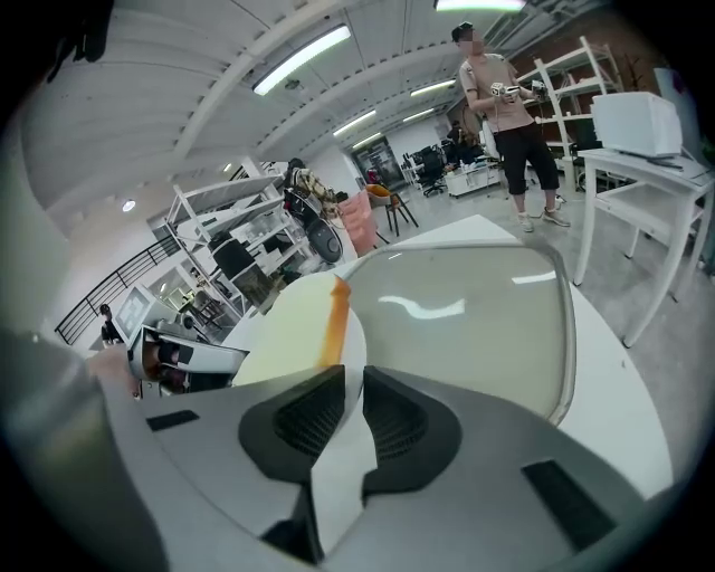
Q: What's the camera depth reading for point (272, 198)? Use m. Roughly is fine.
A: 3.1 m
Q: How far does the camera sit from point (480, 168)? Use m. Roughly is fine.
A: 2.3 m
Q: If I'm looking through this camera, how far away is point (306, 258)? Use m. Roughly is fine.
A: 3.7 m
Q: Length of the straight line joining point (467, 329) and point (370, 189)? Use m. Roughly is fine.
A: 2.6 m
Q: How far from the camera would you say point (317, 201) is? Use m. Roughly is fine.
A: 1.5 m
